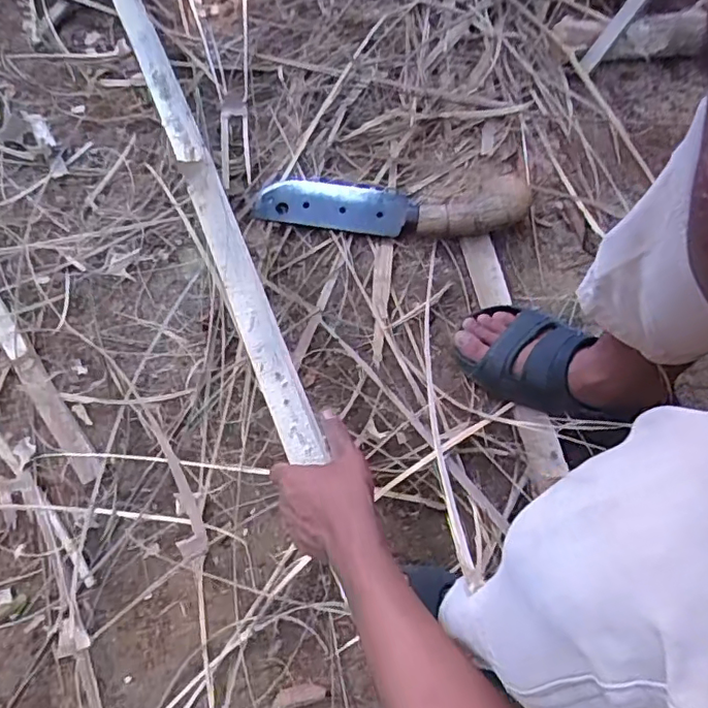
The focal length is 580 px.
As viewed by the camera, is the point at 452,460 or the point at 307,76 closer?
the point at 452,460

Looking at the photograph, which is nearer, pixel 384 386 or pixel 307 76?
pixel 384 386

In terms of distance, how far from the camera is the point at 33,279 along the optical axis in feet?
2.573

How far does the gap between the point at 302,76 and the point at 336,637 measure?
78.5 centimetres

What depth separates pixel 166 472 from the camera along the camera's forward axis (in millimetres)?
703

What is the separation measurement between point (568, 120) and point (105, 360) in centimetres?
74.3

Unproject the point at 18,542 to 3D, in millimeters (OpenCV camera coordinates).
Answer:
(-398, 223, 690)

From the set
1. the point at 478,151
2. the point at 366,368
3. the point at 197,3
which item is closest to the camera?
the point at 366,368

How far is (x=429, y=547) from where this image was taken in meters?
0.677

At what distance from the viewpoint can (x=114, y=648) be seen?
0.653 m

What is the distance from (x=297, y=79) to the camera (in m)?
0.893

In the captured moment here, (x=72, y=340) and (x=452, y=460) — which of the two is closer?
(x=452, y=460)

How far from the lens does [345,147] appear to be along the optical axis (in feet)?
2.844

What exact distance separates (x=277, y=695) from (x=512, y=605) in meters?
0.471

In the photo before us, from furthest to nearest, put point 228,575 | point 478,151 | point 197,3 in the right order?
point 197,3 → point 478,151 → point 228,575

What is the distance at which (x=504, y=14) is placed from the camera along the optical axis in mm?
912

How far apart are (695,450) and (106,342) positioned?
71.0 centimetres

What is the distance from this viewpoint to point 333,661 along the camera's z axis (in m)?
0.649

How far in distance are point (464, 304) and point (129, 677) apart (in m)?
0.599

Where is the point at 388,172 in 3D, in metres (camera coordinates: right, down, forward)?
(0.050, -0.264, 0.848)

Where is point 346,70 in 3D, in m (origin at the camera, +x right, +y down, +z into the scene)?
(-0.012, -0.436, 0.895)

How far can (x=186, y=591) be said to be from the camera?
0.672 metres

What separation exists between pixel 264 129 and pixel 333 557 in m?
0.655
